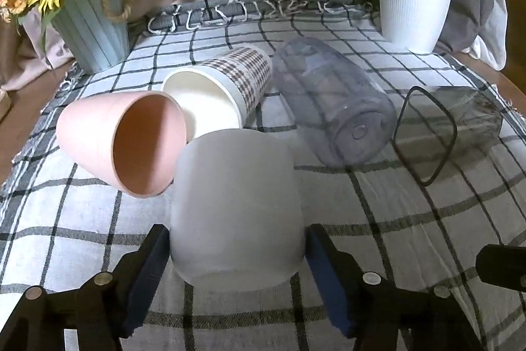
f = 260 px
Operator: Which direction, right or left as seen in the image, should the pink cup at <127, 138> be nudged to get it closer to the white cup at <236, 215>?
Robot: right
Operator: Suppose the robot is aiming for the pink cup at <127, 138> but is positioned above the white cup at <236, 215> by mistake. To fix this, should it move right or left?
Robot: left
